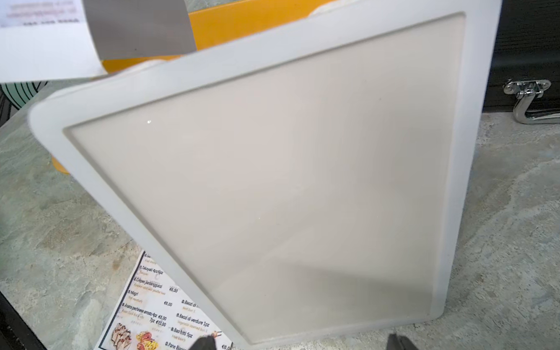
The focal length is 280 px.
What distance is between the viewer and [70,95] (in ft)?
0.333

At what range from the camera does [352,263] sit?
16.3cm

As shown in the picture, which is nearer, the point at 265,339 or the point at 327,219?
the point at 327,219

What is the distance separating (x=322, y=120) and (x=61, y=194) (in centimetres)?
43.0

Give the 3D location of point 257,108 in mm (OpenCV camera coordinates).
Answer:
(-8, -23, 106)

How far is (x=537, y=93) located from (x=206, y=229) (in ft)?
1.039

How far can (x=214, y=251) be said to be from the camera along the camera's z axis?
152mm

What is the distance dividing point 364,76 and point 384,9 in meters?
0.020

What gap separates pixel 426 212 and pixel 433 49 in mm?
77

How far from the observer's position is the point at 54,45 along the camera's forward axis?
0.092 meters

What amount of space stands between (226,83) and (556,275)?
0.923ft

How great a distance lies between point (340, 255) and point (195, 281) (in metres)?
0.087

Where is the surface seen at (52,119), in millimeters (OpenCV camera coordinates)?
(-81, -18, 106)

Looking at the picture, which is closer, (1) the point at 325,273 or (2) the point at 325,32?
(2) the point at 325,32

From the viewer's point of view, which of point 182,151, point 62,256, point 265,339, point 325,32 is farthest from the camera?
point 62,256

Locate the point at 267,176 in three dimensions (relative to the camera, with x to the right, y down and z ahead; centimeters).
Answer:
(-0.5, 0.1, 12.4)

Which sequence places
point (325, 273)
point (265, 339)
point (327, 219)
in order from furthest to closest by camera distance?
point (265, 339) > point (325, 273) > point (327, 219)

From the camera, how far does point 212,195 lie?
129mm

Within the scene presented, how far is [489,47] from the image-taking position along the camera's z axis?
0.095 meters

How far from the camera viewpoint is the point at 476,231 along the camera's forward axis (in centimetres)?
24.0

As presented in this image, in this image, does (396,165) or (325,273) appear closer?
(396,165)

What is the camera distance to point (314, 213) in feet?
0.453

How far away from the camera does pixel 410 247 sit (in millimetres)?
157
